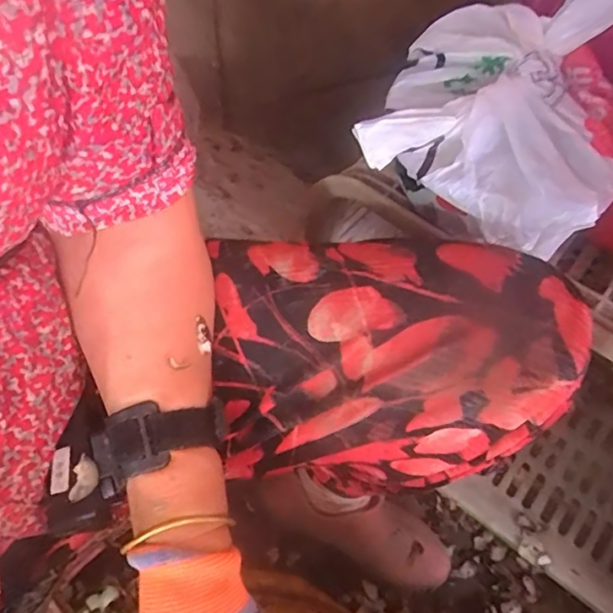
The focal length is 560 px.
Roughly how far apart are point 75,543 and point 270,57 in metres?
0.700

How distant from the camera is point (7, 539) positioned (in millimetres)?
286

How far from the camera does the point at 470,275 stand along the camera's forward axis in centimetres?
28.4

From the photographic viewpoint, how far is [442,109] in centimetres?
35.6

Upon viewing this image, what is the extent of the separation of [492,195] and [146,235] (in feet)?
0.647

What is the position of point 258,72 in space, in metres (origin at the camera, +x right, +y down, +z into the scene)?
(-0.072, -0.347, 0.839)

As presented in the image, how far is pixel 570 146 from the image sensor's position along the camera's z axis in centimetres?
34.9

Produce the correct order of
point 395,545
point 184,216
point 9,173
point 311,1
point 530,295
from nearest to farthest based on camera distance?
point 9,173 < point 530,295 < point 184,216 < point 395,545 < point 311,1

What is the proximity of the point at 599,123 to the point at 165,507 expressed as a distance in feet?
1.114

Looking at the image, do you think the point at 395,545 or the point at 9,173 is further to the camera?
the point at 395,545

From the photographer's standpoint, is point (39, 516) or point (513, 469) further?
point (513, 469)

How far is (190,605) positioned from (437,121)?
0.295 meters

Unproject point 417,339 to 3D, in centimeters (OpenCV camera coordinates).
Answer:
(5.6, 1.7, 28.3)

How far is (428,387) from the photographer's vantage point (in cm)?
28.9

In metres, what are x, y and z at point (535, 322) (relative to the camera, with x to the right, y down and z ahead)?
(0.110, 0.008, 0.274)

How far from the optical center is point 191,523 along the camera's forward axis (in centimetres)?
26.6

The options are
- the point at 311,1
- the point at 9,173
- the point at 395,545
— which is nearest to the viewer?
the point at 9,173

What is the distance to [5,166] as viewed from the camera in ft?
0.670

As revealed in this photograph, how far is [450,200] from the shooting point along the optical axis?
0.339m

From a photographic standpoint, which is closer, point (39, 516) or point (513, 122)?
point (39, 516)

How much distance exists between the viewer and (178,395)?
28.8cm

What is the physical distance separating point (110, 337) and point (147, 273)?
3.9 centimetres

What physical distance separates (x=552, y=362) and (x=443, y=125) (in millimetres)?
157
